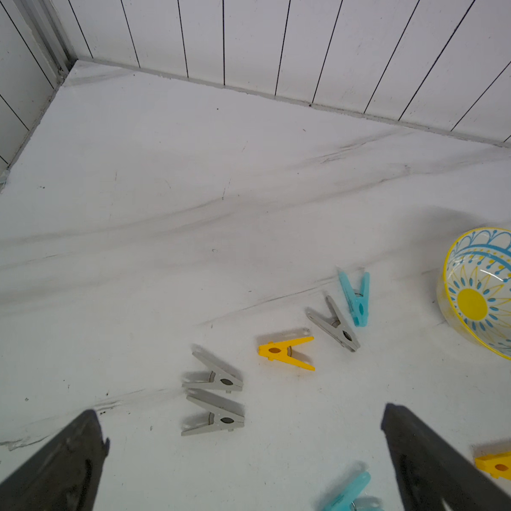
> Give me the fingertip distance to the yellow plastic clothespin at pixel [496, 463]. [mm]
Distance is 303 mm.
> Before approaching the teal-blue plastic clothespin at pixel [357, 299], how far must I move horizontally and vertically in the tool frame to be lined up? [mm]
You'd move 128 mm right and 85 mm down.
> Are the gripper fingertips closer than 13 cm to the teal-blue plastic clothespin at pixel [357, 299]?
No.
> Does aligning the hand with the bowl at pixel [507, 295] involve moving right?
Yes.
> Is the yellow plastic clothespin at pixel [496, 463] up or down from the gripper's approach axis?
You'd move down.
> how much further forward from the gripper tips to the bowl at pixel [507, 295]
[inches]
I'd say 7.4 in.
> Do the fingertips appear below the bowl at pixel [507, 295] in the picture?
Yes.
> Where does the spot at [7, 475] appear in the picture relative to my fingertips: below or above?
In the picture, the spot at [7, 475] is below the fingertips.
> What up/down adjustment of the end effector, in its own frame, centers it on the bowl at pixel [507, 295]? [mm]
It's 81 mm down.
